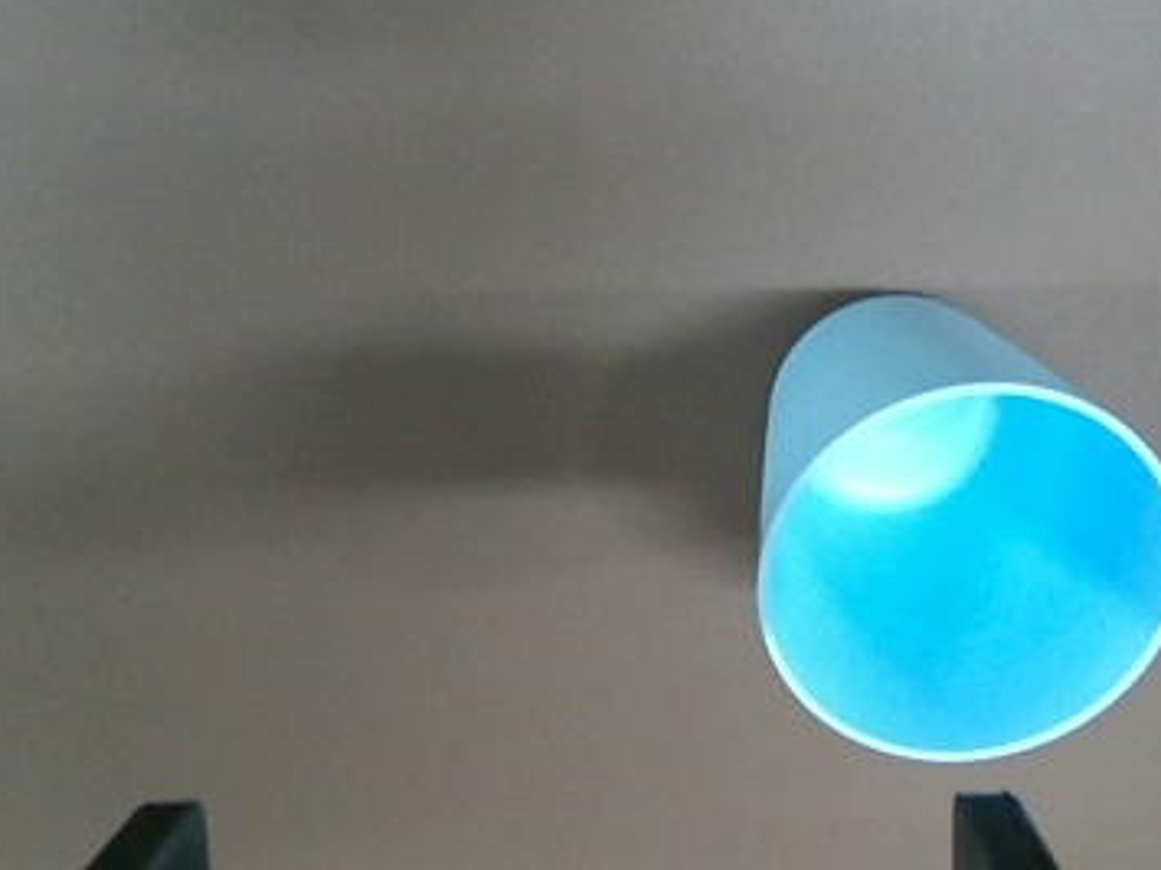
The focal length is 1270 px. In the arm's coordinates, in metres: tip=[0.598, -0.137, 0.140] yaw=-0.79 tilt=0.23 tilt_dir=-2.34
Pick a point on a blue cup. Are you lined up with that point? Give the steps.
Blue cup: at (976, 551)
Going straight down, the gripper lands at: (612, 399)
Gap right in the image: about 0.081 m
Gap up in the image: about -0.027 m
Image right, in the arm's axes = (cos(yaw), sin(yaw)) = (cos(-0.79), sin(-0.79)) = (0.704, -0.710)
Image up, in the arm's axes = (-sin(yaw), cos(yaw)) = (0.710, 0.704)
Move = gap right * image right + gap up * image up = 0.081 * (0.704, -0.710) + (-0.027) * (0.710, 0.704) = (0.038, -0.077) m
Goal = tip + move = (0.598, -0.137) + (0.038, -0.077) = (0.636, -0.214) m
Length of the move = sqrt(0.038^2 + (-0.077)^2) = 0.086 m
Lined up (within 0.02 m)? 0.086 >= 0.02, so no
